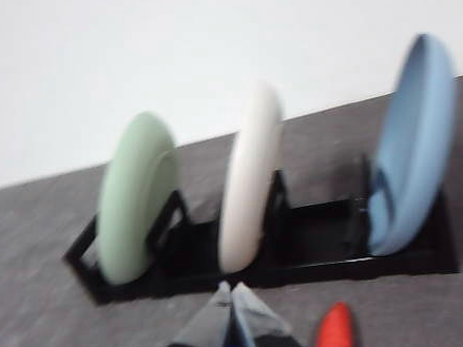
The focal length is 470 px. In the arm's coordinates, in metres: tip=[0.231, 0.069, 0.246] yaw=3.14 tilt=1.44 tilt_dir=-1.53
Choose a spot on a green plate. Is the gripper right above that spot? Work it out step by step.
Green plate: at (141, 174)
Spot straight below the gripper: below the picture
Gap right in the picture ≈ -0.115 m
Gap up in the picture ≈ 0.313 m
Picture right, in the arm's axes = (cos(yaw), sin(yaw)) = (cos(3.14), sin(3.14)) = (-1.000, 0.002)
Picture up, in the arm's axes = (-sin(yaw), cos(yaw)) = (-0.002, -1.000)
Move = gap right × picture right + gap up × picture up = -0.115 × (-1.000, 0.002) + 0.313 × (-0.002, -1.000) = (0.114, -0.313) m
New position = tip + move = (0.231, 0.069) + (0.114, -0.313) = (0.345, -0.244) m
Distance to move = √(0.114² + (-0.313)²) = 0.333 m
Lined up (within 0.02 m)? 0.333 ≥ 0.02, so no
